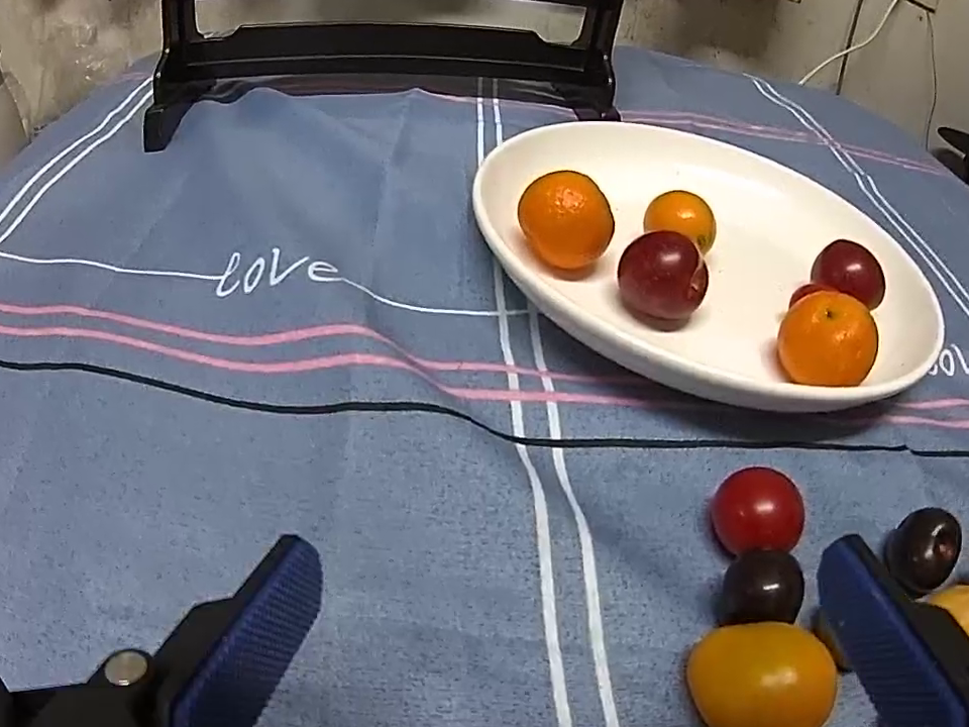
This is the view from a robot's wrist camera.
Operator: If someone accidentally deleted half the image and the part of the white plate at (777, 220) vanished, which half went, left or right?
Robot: right
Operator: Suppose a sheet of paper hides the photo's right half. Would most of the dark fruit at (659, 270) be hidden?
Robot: yes
